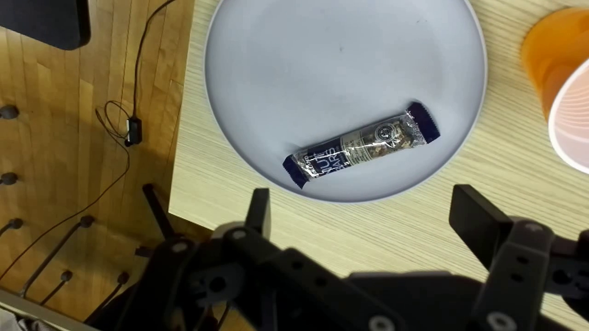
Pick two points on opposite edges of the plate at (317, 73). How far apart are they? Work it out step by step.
Real span ~ 26.5 cm
Edge pixels: (209, 101), (482, 101)
Apparent span = 482 - 209 = 273 px
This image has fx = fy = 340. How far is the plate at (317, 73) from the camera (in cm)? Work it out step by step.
Depth = focal length * real span / apparent span = 340 * 26.5 / 273 = 33.0 cm
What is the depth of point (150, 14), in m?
1.102
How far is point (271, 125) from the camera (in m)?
0.369
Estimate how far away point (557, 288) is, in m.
0.109
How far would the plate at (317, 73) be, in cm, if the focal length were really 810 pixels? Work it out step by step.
Depth = focal length * real span / apparent span = 810 * 26.5 / 273 = 78.6 cm
